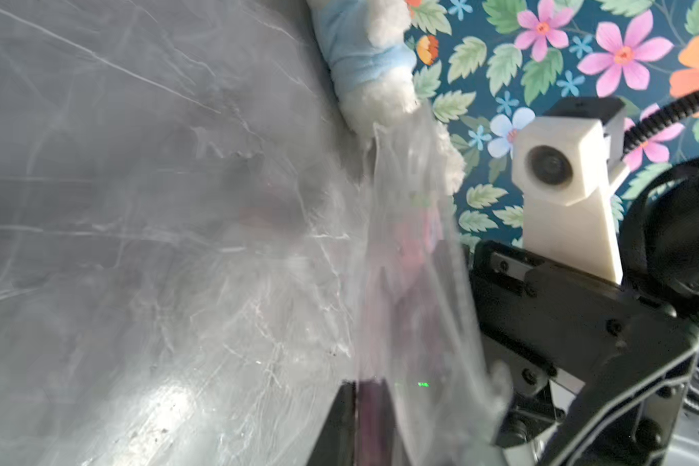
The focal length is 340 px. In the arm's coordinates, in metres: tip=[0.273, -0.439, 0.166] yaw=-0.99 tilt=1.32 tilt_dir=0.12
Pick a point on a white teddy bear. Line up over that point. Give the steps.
White teddy bear: at (358, 19)
Where the gripper would land: (104, 417)
Gap right in the picture ≈ 0.052 m
Gap up in the picture ≈ 0.308 m
Picture right, in the arm's axes = (cos(yaw), sin(yaw)) = (cos(-0.99), sin(-0.99)) = (0.549, -0.836)
Picture up, in the arm's axes = (-sin(yaw), cos(yaw)) = (0.836, 0.549)
Move = gap right · picture right + gap up · picture up = 0.052 · (0.549, -0.836) + 0.308 · (0.836, 0.549) = (0.286, 0.126) m
Goal = tip + move = (0.273, -0.439) + (0.286, 0.126) = (0.559, -0.313) m
Length of the move = √(0.286² + 0.126²) = 0.313 m
Lined up before moving (within 0.02 m)? 0.313 ≥ 0.02, so no
